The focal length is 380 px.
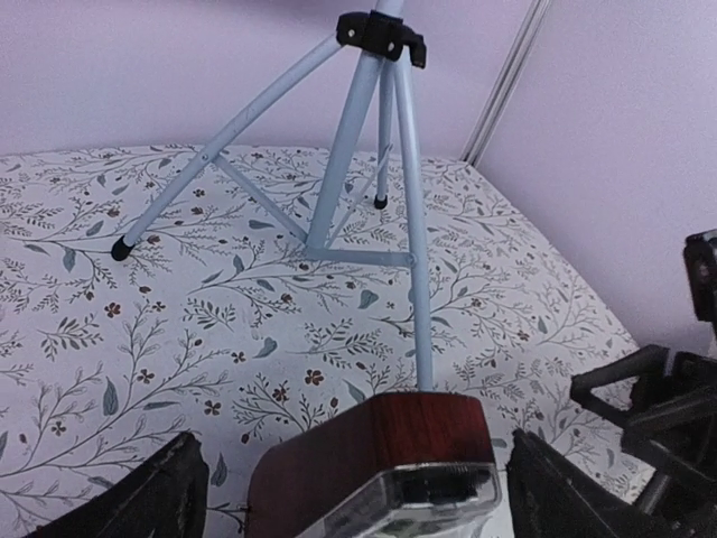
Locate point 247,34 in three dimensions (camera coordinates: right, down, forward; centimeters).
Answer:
(-16.0, -33.9, 47.8)

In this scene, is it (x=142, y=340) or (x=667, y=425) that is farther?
(x=142, y=340)

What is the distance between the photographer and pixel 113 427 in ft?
0.759

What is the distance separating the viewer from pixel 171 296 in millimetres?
339

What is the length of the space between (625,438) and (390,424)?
12.7 centimetres

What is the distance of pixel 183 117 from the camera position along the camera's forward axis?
1.721 feet

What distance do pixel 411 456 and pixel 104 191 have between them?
1.606 feet

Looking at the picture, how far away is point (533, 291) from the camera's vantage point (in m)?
0.529

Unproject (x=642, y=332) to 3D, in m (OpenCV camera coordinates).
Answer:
(0.523, 0.124, 0.554)

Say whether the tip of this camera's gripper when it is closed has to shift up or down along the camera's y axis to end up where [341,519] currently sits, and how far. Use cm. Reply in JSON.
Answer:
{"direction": "down", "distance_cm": 2.6}

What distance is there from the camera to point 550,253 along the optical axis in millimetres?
642

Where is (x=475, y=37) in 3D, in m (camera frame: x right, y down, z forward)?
(0.238, -0.450, 0.642)

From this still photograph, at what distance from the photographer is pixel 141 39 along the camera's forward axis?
411 millimetres

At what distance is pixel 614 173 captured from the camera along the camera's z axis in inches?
22.82

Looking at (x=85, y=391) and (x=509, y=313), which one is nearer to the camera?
(x=85, y=391)

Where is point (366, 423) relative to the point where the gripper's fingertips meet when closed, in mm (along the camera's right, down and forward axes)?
(3, -6, 11)

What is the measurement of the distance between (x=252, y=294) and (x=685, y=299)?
0.676m

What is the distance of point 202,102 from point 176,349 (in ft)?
1.315

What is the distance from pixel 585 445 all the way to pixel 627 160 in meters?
0.501

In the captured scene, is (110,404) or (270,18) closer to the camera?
(110,404)

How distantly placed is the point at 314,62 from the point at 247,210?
0.834 ft

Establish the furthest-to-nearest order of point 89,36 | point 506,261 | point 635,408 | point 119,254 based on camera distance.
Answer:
point 506,261, point 89,36, point 119,254, point 635,408

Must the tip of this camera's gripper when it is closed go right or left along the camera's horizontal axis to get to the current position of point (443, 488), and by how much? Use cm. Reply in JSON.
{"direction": "right", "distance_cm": 2.3}

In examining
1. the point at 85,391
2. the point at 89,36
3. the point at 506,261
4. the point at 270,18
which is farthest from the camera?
the point at 506,261

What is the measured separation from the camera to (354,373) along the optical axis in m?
0.340

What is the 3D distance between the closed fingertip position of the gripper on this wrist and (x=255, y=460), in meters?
0.200

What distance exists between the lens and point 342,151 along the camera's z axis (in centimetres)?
31.0
